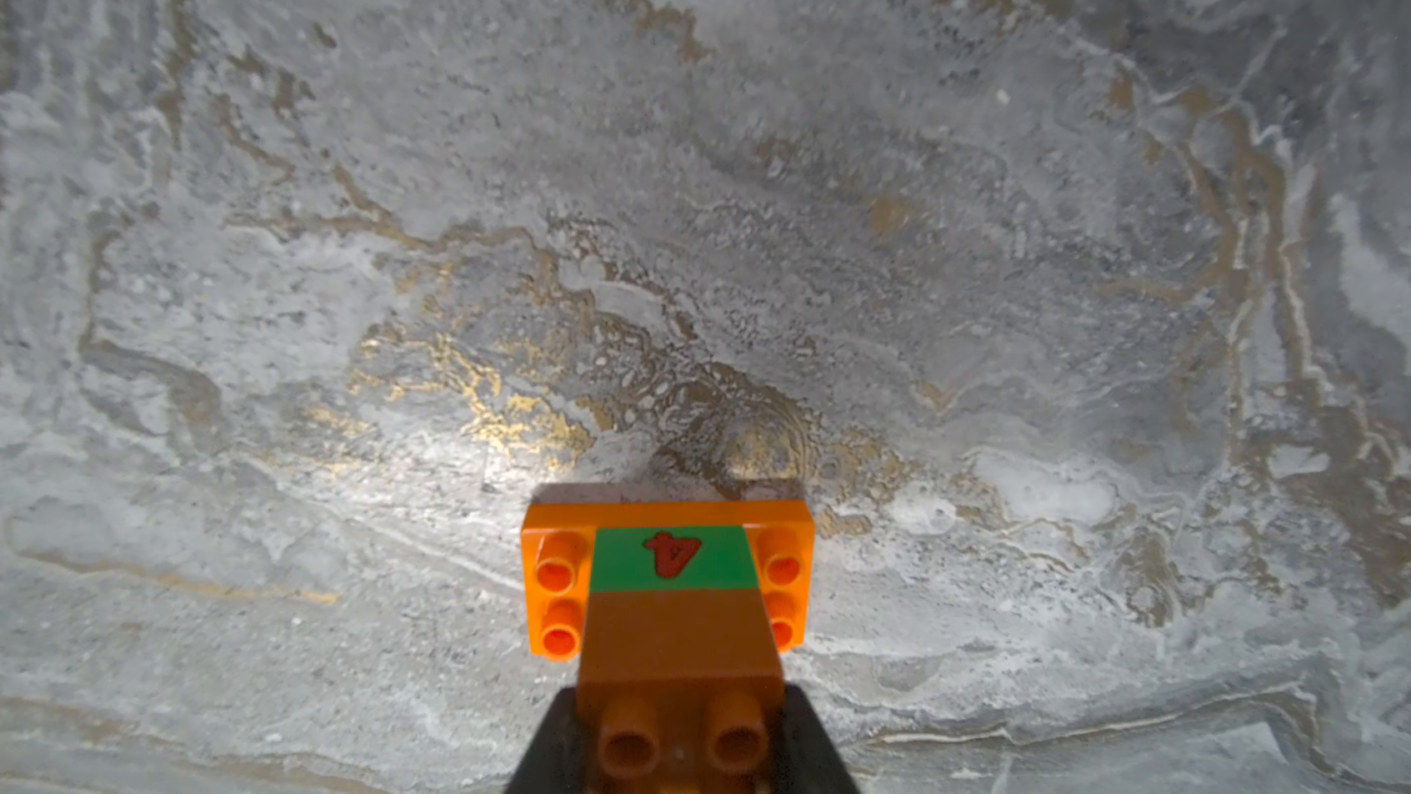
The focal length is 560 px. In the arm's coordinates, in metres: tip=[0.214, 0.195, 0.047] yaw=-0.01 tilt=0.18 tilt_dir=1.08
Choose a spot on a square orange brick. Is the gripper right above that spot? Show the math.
Square orange brick: at (675, 666)
Going straight down, the gripper lands at: (688, 721)
Offset right in the image ≈ -0.002 m
Offset up in the image ≈ 0.016 m
Image right, in the arm's axes = (cos(yaw), sin(yaw)) = (cos(-0.01), sin(-0.01)) = (1.000, -0.010)
Image up, in the arm's axes = (-sin(yaw), cos(yaw)) = (0.010, 1.000)
Move = offset right × image right + offset up × image up = -0.002 × (1.000, -0.010) + 0.016 × (0.010, 1.000) = (-0.002, 0.016) m
Goal = tip + move = (0.214, 0.195) + (-0.002, 0.016) = (0.212, 0.211) m
Distance to move = √((-0.002)² + 0.016²) = 0.016 m
Lined up (within 0.02 m)? 0.016 < 0.02, so yes
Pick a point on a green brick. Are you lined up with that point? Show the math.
Green brick: at (670, 556)
Going straight down, the gripper lands at: (688, 721)
Offset right in the image ≈ -0.002 m
Offset up in the image ≈ 0.018 m
Image right, in the arm's axes = (cos(yaw), sin(yaw)) = (cos(-0.01), sin(-0.01)) = (1.000, -0.010)
Image up, in the arm's axes = (-sin(yaw), cos(yaw)) = (0.010, 1.000)
Move = offset right × image right + offset up × image up = -0.002 × (1.000, -0.010) + 0.018 × (0.010, 1.000) = (-0.002, 0.018) m
Goal = tip + move = (0.214, 0.195) + (-0.002, 0.018) = (0.212, 0.213) m
Distance to move = √((-0.002)² + 0.018²) = 0.018 m
Lined up (within 0.02 m)? 0.018 < 0.02, so yes
